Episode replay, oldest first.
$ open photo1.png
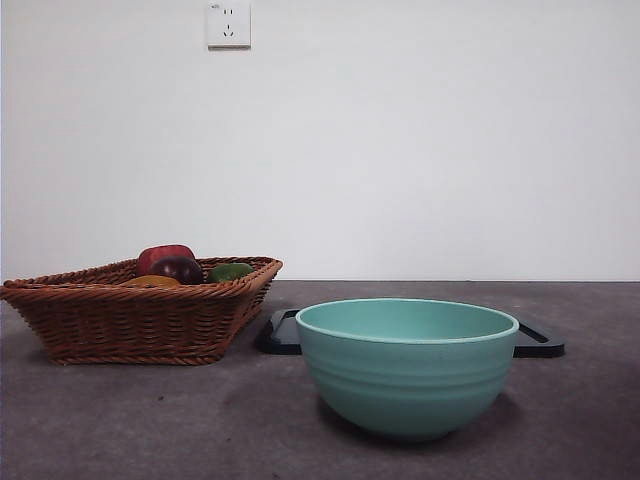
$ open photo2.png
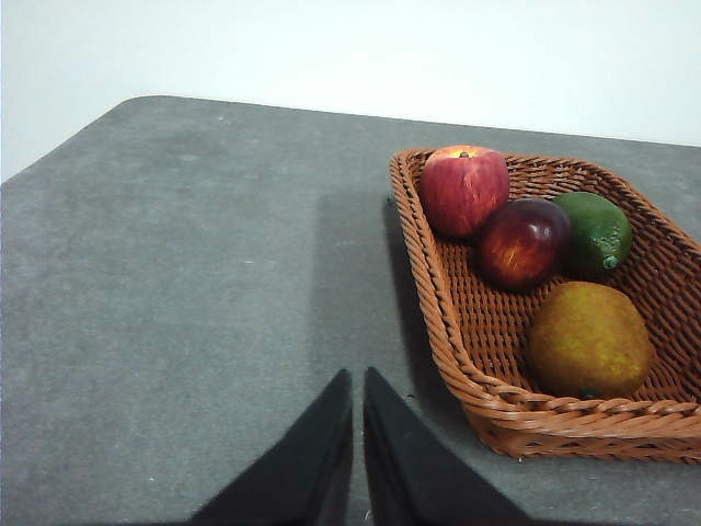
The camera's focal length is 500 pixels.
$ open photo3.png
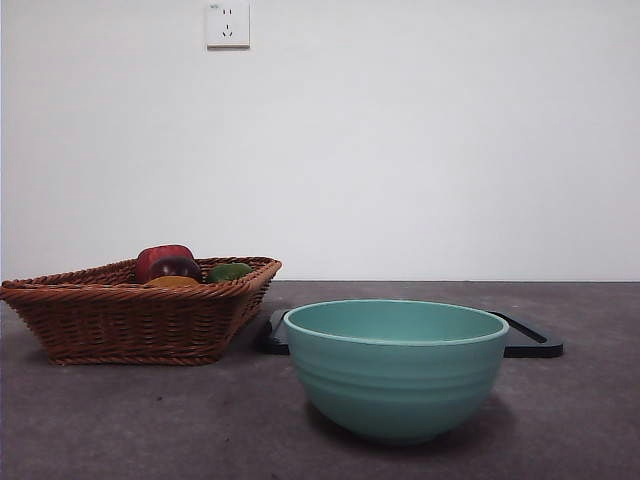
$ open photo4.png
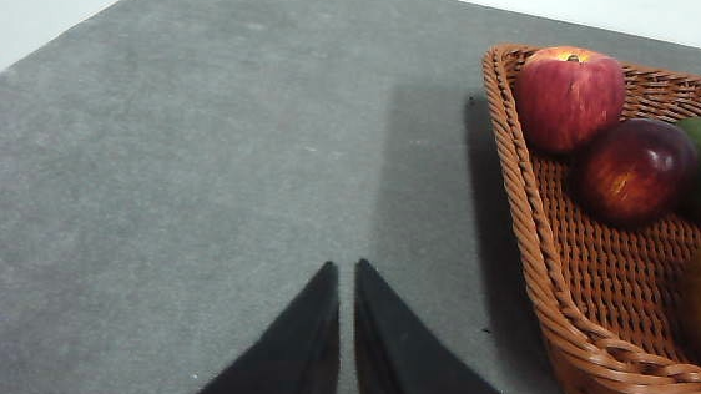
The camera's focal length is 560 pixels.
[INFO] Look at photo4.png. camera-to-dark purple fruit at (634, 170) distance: 31.3 cm
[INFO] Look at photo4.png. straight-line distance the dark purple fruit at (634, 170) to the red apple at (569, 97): 6.5 cm
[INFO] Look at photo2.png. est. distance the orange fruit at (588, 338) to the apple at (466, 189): 15.3 cm
